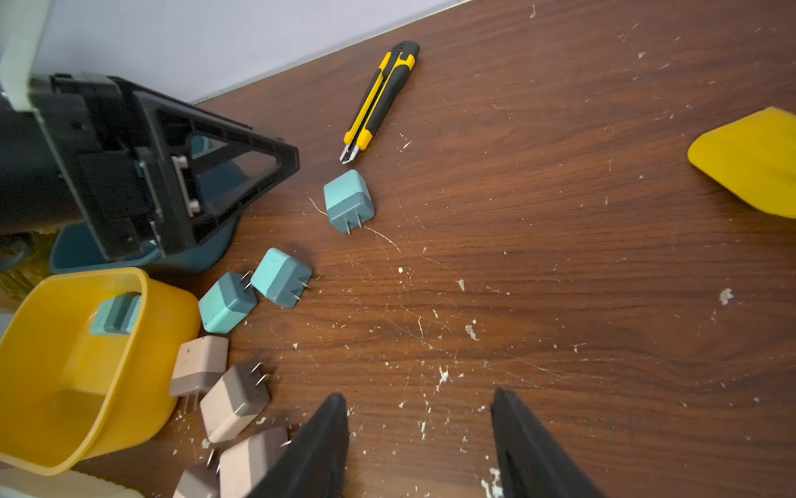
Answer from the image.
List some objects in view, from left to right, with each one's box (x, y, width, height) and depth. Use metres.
1. teal power adapter: [90, 293, 52, 44], 0.322 m
2. teal power adapter: [199, 272, 58, 62], 0.287 m
3. teal power adapter: [251, 248, 61, 59], 0.275 m
4. teal power adapter: [324, 170, 51, 64], 0.280 m
5. yellow utility knife: [340, 41, 80, 123], 0.356 m

